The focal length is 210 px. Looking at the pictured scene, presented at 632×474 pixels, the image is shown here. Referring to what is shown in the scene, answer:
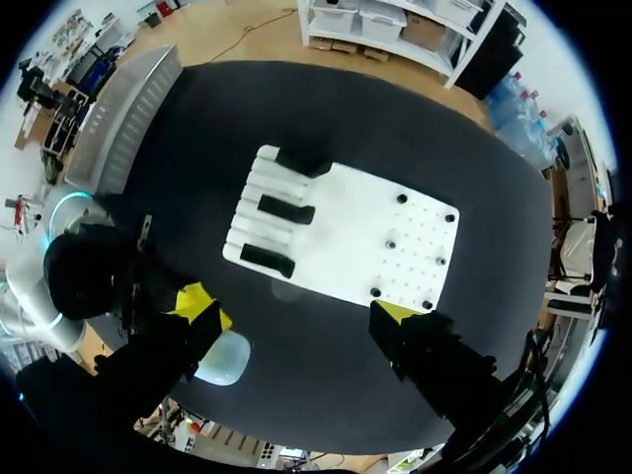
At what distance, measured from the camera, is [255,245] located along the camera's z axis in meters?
0.254

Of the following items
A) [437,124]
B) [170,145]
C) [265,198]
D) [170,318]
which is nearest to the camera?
[170,318]

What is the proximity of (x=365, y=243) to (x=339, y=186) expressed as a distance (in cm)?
7.7

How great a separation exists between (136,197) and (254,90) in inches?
10.95

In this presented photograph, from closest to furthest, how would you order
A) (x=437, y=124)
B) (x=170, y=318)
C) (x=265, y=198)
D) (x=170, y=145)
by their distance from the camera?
(x=170, y=318) < (x=265, y=198) < (x=437, y=124) < (x=170, y=145)

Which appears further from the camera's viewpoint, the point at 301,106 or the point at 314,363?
the point at 301,106

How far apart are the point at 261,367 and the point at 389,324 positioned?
0.792 feet

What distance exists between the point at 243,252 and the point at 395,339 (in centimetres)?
18.7

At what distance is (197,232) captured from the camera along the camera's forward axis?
0.269 metres

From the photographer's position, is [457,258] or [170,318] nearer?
[170,318]

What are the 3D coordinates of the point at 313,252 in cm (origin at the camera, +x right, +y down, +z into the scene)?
(1.2, 2.6, 24.9)

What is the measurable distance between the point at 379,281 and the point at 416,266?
0.054 metres

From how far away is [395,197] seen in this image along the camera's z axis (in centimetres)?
24.6

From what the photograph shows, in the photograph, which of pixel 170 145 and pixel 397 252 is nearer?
pixel 397 252

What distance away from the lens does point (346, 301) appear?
0.809ft

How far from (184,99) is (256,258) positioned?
34.0 cm

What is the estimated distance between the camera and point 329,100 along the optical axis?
0.888ft

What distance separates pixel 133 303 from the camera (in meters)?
0.126

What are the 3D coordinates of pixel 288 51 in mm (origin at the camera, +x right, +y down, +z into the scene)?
(-108, -1337, 1134)

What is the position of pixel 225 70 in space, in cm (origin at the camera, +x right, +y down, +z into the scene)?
(-14.9, -30.8, 29.4)

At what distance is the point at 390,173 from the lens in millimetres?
254

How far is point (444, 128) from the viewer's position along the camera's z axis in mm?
252

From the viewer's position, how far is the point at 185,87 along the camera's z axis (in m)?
0.298
